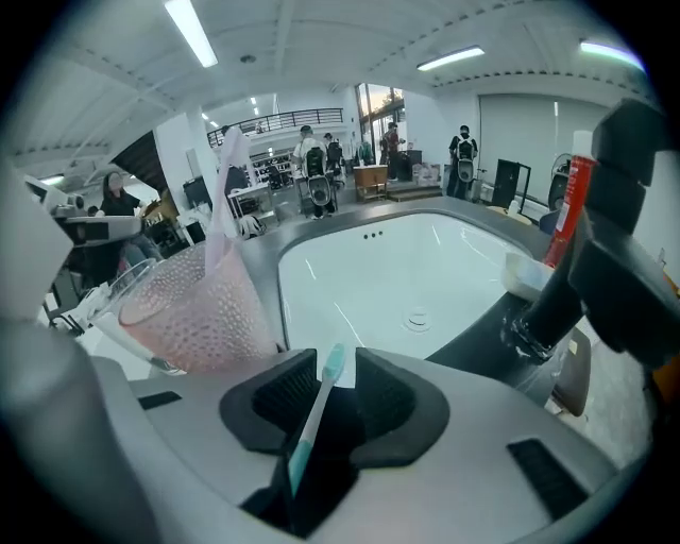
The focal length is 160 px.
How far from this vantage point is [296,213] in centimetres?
319.7

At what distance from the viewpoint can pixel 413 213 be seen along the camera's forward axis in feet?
1.34

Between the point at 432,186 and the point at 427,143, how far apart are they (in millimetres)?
1218

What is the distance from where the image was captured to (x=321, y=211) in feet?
9.51

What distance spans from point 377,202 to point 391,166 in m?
1.47

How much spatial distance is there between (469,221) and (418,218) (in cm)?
13.6

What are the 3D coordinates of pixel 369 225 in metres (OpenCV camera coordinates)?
(0.073, -0.103, 0.375)

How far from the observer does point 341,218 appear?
15.79 inches

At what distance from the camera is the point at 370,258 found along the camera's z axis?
37.8 cm

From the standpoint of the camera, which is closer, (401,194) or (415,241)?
(415,241)

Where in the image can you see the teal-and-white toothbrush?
[313, 420]

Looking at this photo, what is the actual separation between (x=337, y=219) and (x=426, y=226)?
0.789 feet

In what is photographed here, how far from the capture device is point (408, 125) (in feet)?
11.44

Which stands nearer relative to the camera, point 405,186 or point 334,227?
point 334,227

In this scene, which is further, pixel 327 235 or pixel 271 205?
pixel 271 205

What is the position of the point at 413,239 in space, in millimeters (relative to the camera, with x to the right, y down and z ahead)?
(197, -77, 395)

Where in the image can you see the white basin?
[425,266]

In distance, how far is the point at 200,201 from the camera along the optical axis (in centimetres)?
242.1

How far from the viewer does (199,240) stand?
2.25 m
